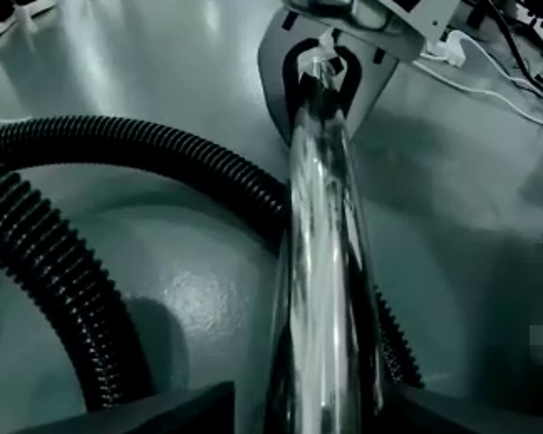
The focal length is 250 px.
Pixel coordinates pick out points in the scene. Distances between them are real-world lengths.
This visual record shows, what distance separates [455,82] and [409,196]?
1.452 feet

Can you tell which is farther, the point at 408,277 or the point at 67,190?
the point at 67,190

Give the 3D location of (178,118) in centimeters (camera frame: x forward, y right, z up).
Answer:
(30.6, -11.5, 12.4)

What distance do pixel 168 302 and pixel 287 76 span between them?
19.7cm

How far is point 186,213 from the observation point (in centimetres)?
22.2

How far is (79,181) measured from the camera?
0.244 meters

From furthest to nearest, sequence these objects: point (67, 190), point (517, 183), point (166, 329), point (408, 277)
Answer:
point (517, 183) → point (67, 190) → point (408, 277) → point (166, 329)

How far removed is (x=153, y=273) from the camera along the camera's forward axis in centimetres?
19.1

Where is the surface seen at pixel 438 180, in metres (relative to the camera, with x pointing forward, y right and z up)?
(0.276, 0.202, 0.052)

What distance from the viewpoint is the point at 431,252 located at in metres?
0.216

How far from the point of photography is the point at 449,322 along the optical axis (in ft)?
0.577

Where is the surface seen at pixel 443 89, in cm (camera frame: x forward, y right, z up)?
(43.4, 33.7, 27.3)

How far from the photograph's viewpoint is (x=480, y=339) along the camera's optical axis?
16.7cm

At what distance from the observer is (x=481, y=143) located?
1.125 feet

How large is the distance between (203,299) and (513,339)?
11.62 inches

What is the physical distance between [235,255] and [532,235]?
383 millimetres

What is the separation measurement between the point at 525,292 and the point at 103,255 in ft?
1.412

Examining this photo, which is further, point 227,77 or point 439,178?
point 227,77

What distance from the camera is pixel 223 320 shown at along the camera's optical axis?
0.566 feet

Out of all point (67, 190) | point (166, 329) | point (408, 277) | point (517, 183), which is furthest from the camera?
point (517, 183)

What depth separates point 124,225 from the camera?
214 millimetres

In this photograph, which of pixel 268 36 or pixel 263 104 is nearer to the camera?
pixel 268 36
